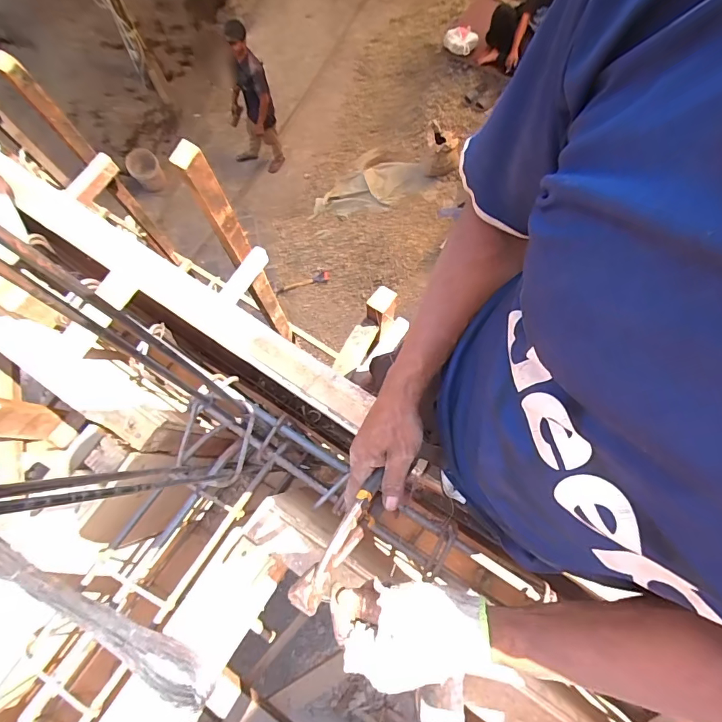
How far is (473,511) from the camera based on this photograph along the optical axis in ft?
1.503

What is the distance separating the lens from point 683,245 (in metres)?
0.149

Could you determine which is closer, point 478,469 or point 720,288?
point 720,288

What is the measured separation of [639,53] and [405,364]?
0.292 meters

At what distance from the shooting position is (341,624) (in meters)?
0.360

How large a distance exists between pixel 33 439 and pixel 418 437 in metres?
1.036

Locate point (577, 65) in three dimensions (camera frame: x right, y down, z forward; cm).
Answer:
(10.4, -14.1, 19.8)

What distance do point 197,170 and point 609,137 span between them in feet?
3.361

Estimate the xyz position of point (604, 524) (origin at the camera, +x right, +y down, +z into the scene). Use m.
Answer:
(0.142, 0.095, 0.241)

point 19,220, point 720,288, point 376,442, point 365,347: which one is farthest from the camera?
point 365,347

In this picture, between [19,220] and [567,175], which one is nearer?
[567,175]

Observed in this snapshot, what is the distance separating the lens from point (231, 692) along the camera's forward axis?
167.4 cm

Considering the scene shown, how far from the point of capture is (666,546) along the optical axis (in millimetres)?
212

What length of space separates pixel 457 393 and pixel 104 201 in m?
2.602

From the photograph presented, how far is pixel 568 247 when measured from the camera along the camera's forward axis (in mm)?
194

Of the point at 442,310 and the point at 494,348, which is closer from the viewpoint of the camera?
the point at 494,348

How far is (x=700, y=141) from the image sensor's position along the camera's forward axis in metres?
0.146

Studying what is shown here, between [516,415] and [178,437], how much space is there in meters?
0.618

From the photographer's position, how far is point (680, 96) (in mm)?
156

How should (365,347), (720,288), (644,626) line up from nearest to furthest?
(720,288)
(644,626)
(365,347)

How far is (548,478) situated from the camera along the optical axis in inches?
10.76

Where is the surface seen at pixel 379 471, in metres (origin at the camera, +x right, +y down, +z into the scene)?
(0.019, 0.114, 0.426)

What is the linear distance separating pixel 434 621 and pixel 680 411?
10.36 inches
